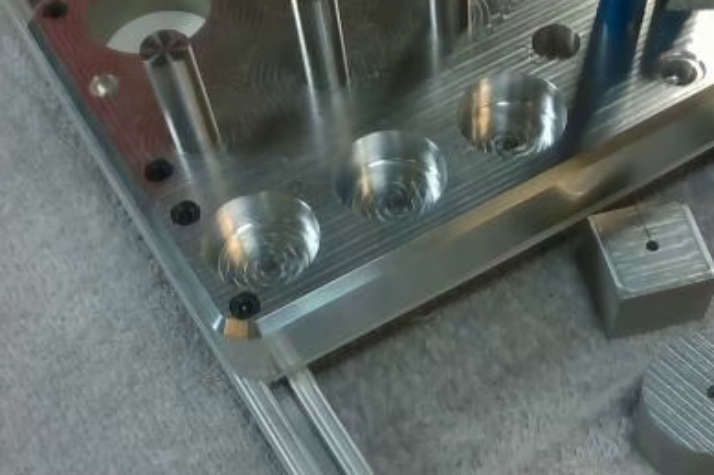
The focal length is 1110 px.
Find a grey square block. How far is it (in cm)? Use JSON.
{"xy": [650, 268], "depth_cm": 41.1}
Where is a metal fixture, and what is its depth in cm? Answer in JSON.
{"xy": [406, 193], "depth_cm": 40.2}
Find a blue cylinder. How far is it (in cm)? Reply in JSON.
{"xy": [624, 30], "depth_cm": 42.9}
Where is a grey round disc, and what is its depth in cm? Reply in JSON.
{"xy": [705, 404], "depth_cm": 38.4}
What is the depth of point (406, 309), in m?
0.410
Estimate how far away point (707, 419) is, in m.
0.382
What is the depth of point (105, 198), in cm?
46.7
